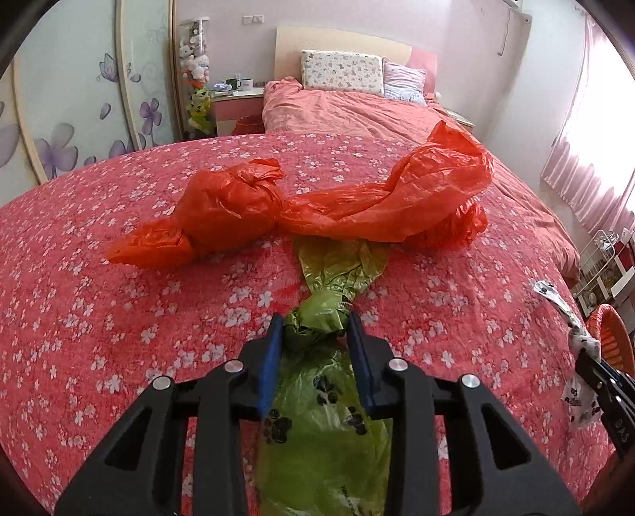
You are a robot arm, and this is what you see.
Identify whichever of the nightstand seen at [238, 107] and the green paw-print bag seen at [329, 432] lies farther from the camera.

the nightstand

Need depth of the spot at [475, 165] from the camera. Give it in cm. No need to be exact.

13 centimeters

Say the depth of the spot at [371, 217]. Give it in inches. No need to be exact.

6 inches

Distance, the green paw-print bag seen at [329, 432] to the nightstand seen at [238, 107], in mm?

2018 millimeters

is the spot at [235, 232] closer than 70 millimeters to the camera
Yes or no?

no

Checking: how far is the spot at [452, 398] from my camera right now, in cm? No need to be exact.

6 centimeters

